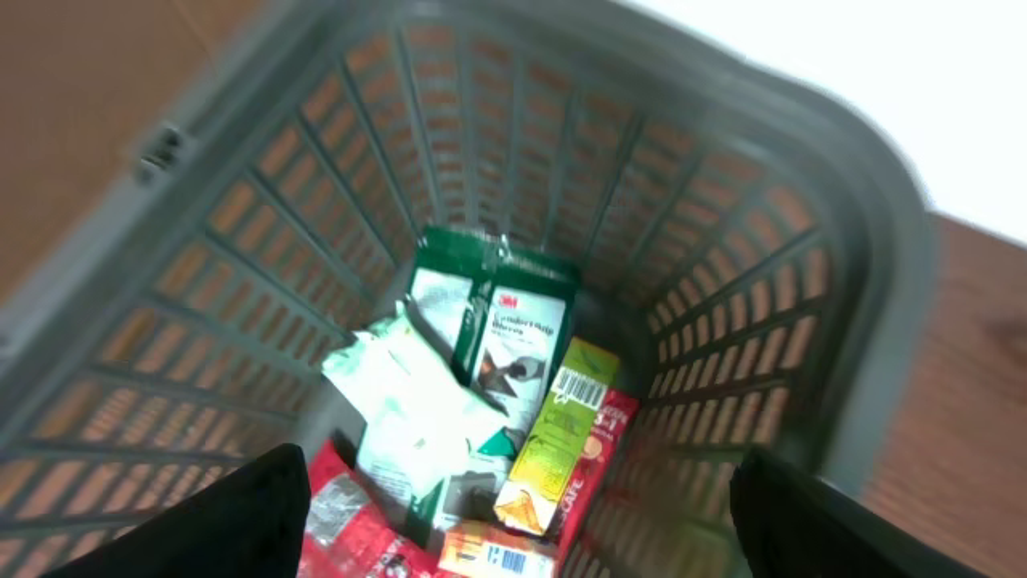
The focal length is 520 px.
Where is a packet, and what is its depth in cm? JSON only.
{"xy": [530, 498], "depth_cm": 34.6}
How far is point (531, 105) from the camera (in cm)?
29.8
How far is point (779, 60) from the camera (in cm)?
45.5
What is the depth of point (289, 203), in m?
0.28
